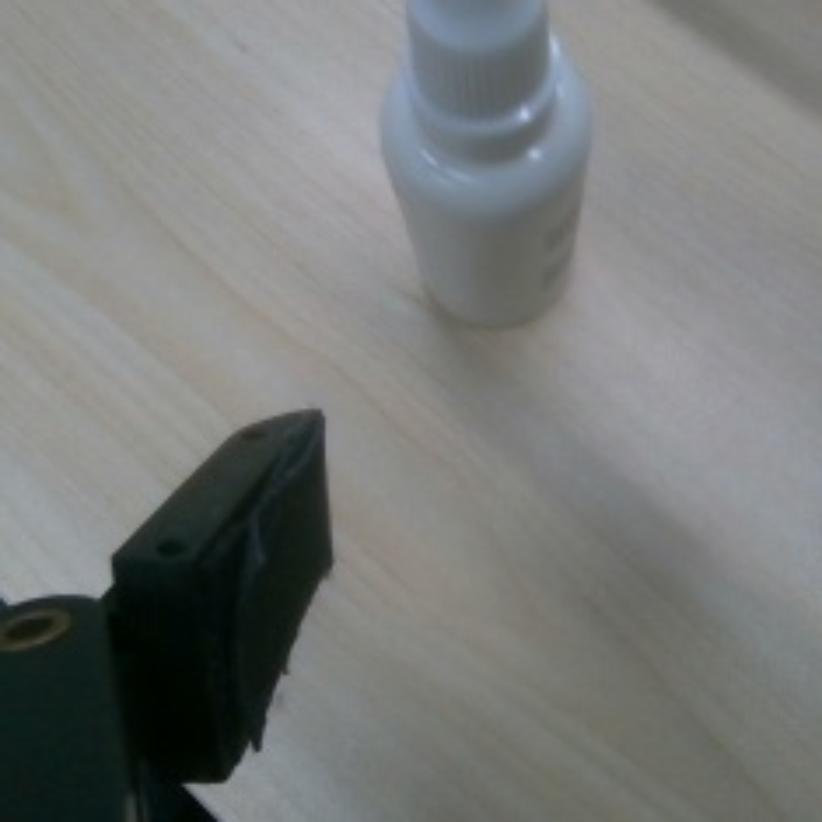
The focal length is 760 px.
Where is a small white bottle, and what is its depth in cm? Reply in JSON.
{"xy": [487, 117], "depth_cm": 9.7}
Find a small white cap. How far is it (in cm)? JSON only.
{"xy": [477, 26], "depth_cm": 8.5}
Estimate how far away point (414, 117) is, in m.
0.103
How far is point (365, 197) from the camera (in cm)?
15.7
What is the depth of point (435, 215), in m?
0.113
